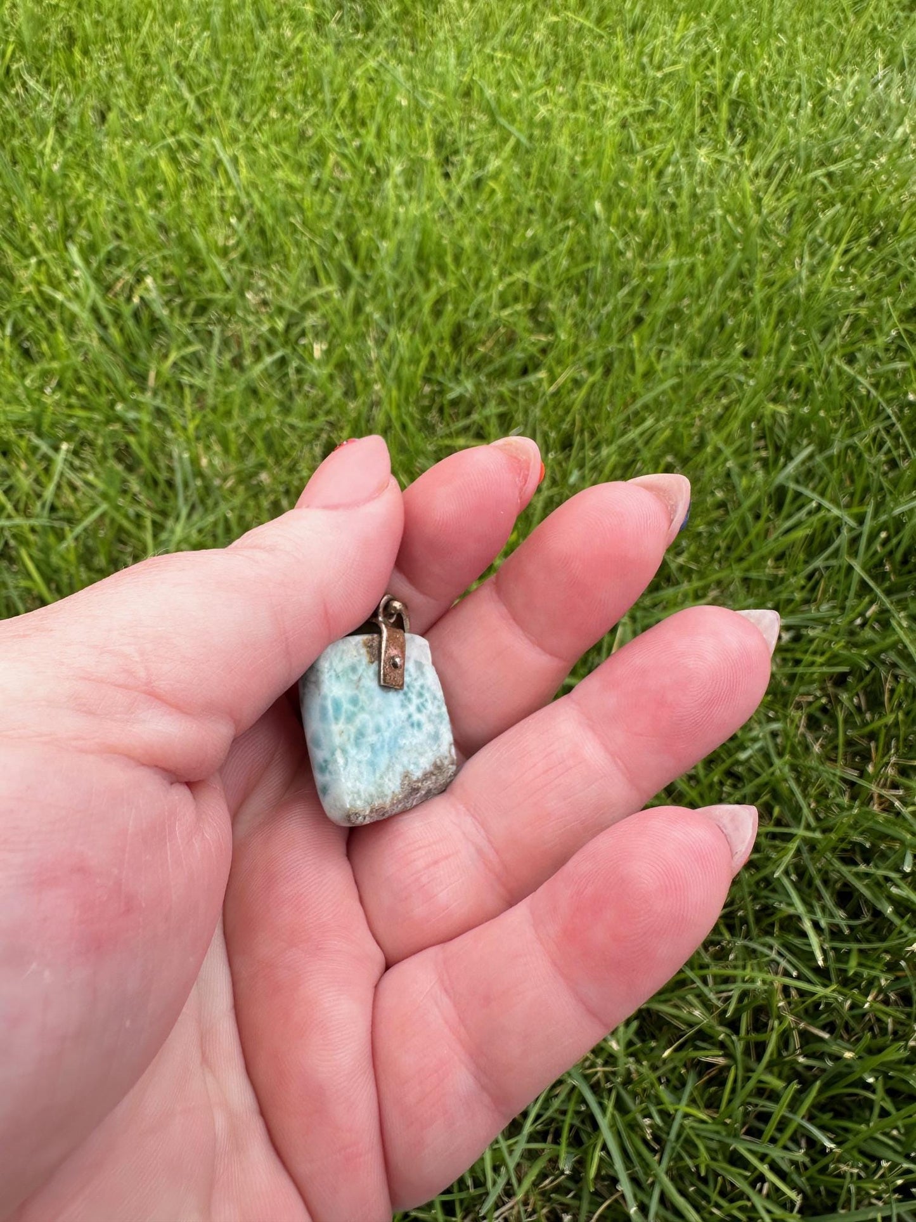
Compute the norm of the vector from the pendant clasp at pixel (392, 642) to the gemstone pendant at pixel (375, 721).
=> 0.011 metres
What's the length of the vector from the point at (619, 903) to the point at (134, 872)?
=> 0.053 metres
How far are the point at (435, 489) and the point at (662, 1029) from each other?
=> 0.077 metres
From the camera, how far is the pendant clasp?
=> 0.173 metres
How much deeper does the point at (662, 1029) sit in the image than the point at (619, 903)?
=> 0.027 metres
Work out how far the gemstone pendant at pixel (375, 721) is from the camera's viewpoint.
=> 0.169 metres
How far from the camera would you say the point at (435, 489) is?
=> 0.176 metres
